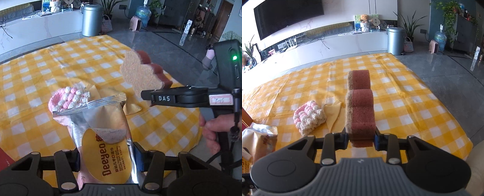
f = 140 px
**Question:** Tell me the distance from the camera to the point at (208, 41). Measure in millimeters.
**Answer:** 3333 millimetres.

**Question:** I'd like the distance from the camera to the table near (14, 75). Measure in millimeters.
**Answer:** 344 millimetres.

**Question:** Let me know the depth of the point at (92, 176). Measure in millimeters.
**Answer:** 100 millimetres.

**Question:** Is the camera closer to the point at (178, 2) than to the point at (16, 68)? (Y/N)
**Answer:** N.

**Question:** Can you tell how far the point at (68, 75) is from the camera, in millimeters?
**Answer:** 386 millimetres.

**Question:** Nearer to camera: the point at (27, 153), or the point at (174, 37)?
**Answer:** The point at (27, 153).

**Question:** How long would a straight line from the point at (208, 41) to the table near (14, 75) be, in millimeters?
**Answer:** 4436 millimetres.

**Question:** Any idea how far the point at (16, 68) is from the point at (178, 2), in millimeters?
**Answer:** 3197 millimetres.

